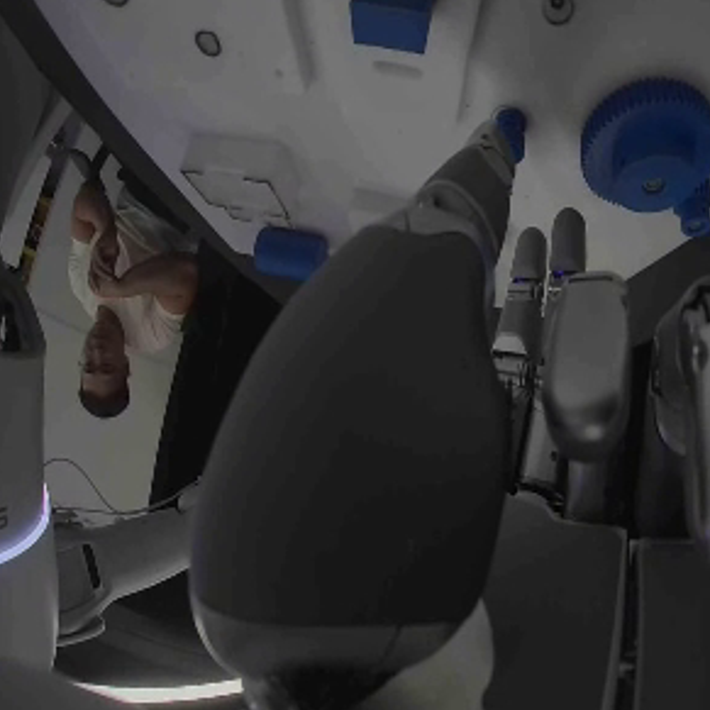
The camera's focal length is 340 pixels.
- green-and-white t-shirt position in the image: can't see any green-and-white t-shirt
- gear pixel: column 650, row 142
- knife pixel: not in this picture
